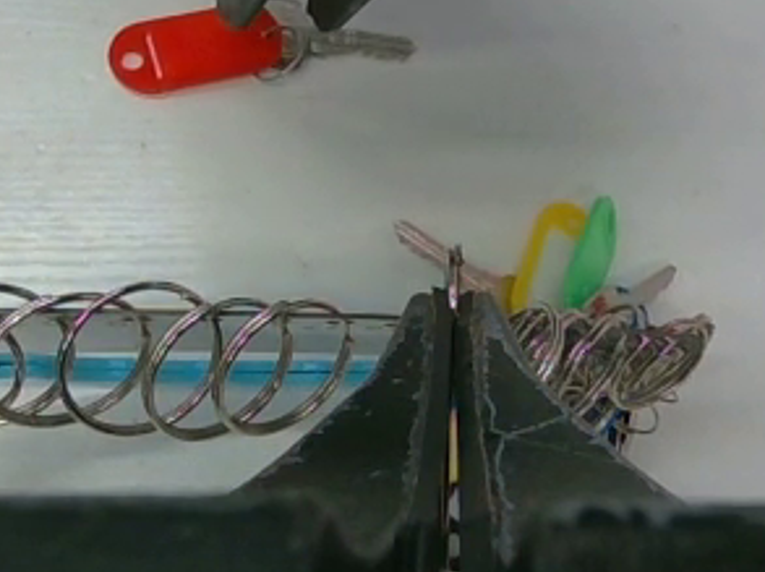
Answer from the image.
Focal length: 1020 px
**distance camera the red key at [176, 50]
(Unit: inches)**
11.0 in

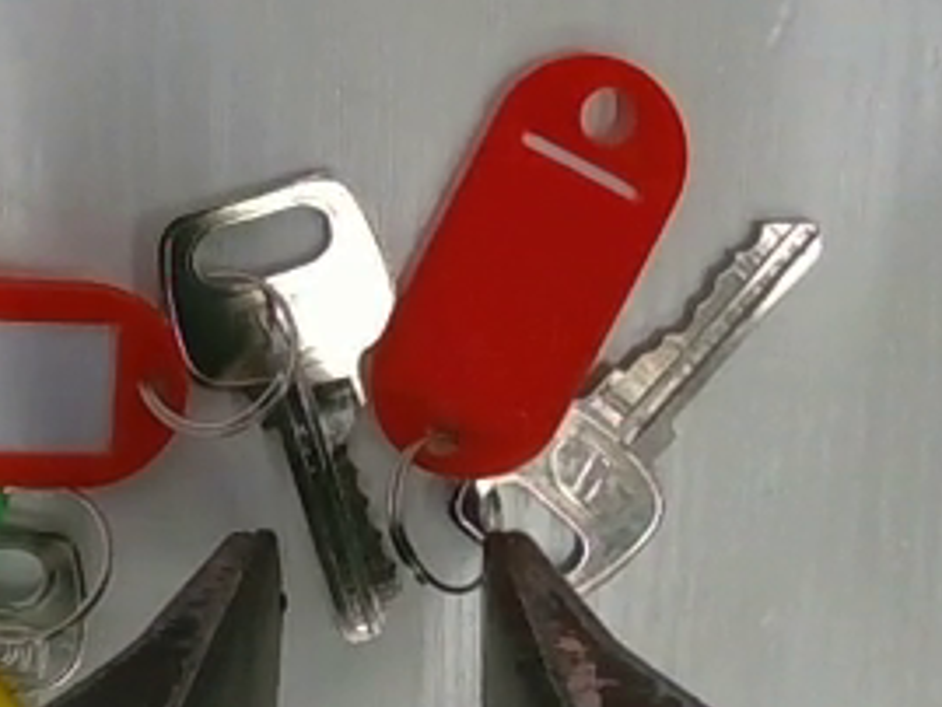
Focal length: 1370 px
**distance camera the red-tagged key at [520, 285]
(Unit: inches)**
5.8 in

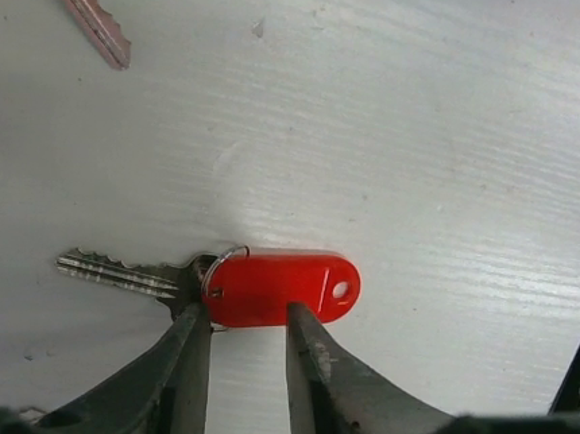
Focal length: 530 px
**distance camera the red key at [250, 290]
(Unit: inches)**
5.8 in

